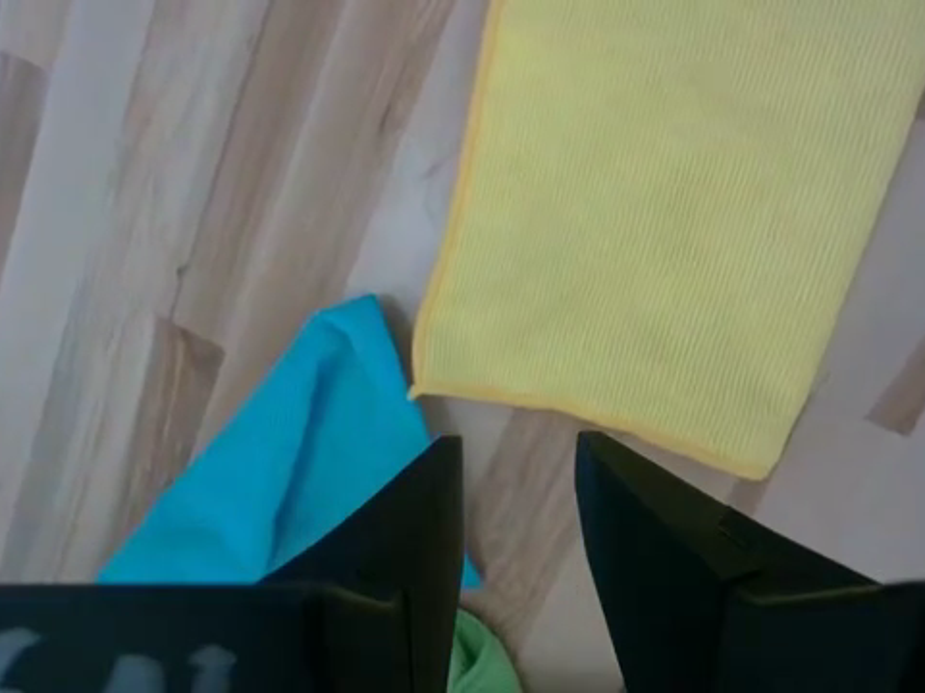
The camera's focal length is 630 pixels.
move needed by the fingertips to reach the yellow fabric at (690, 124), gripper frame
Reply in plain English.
The displacement from the fingertips to the yellow fabric at (690, 124) in the end-effector frame is 7.4 centimetres right, 5.7 centimetres up and 14.5 centimetres forward.
